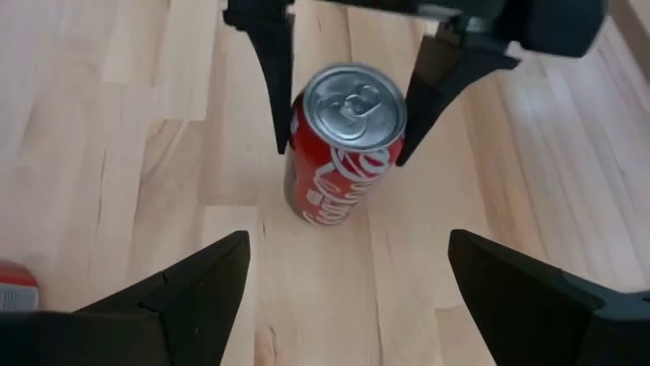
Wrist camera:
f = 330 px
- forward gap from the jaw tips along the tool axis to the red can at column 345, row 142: 61 mm
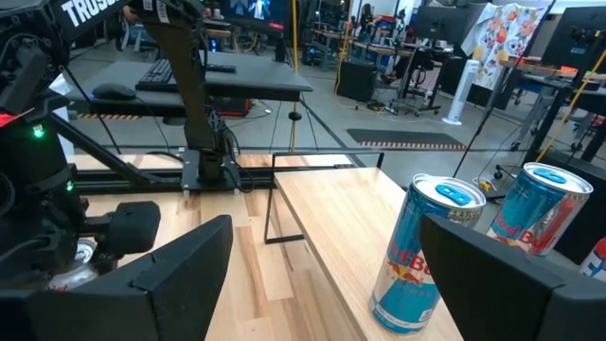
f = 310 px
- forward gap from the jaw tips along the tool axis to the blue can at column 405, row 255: 103 mm
